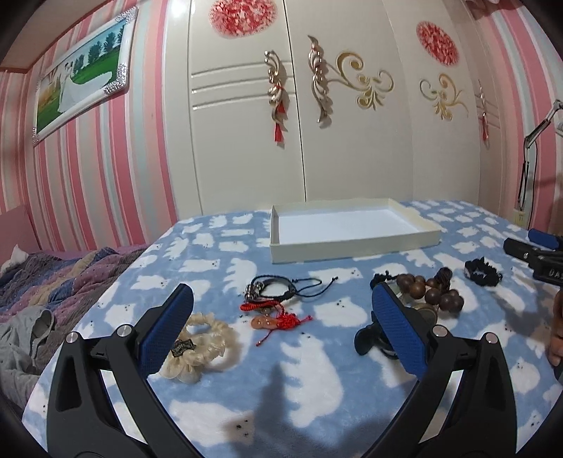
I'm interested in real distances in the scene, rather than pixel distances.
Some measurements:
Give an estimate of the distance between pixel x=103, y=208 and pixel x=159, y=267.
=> about 1347 mm
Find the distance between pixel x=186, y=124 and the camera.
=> about 551 mm
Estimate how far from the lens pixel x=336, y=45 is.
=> about 492 mm
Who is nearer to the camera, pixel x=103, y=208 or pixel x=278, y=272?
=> pixel x=278, y=272
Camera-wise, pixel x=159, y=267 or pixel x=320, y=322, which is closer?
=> pixel x=320, y=322
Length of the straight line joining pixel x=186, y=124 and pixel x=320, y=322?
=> about 614 mm
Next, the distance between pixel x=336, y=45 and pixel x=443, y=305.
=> about 719 mm
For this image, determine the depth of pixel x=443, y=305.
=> about 176 mm
